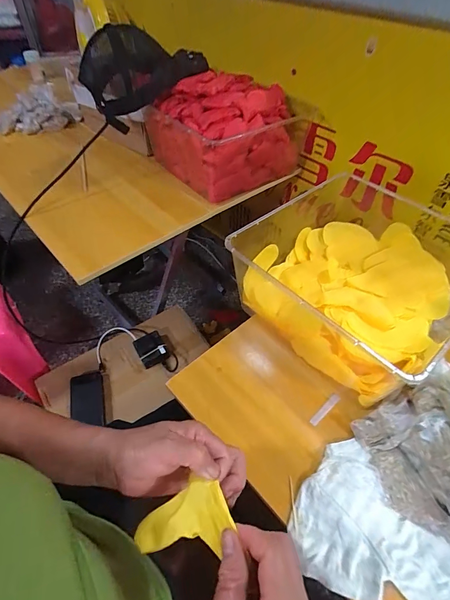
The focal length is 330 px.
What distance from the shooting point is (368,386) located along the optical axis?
0.43 metres

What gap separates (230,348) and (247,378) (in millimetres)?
54

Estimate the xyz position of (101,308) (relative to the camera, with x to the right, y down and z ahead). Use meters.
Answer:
(-0.452, 0.032, 1.208)

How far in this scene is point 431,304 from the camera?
1.722 ft

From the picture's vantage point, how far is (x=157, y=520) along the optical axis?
0.28m

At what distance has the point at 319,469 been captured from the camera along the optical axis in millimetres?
406

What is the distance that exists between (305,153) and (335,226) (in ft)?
1.03

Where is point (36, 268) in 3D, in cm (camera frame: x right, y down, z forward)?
(-70.5, -11.8, 123.7)

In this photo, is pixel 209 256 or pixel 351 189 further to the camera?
pixel 209 256

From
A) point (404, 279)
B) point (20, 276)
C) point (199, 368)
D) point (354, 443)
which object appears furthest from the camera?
point (20, 276)

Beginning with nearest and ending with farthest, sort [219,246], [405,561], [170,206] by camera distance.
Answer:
[405,561] → [170,206] → [219,246]

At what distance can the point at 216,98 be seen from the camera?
2.203ft

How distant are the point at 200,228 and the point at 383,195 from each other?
769 millimetres

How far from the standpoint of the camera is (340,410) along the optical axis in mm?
457

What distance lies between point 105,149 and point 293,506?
0.86 metres

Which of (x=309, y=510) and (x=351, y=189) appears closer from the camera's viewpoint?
(x=309, y=510)

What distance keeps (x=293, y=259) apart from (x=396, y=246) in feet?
0.58

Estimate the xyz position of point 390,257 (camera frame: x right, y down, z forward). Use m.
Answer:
(0.290, -0.074, 0.578)

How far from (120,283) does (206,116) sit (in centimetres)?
75.7

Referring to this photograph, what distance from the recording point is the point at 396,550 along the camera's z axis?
355mm

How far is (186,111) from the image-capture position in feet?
2.29

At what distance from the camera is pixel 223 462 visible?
0.960ft

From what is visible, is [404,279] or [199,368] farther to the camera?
[404,279]
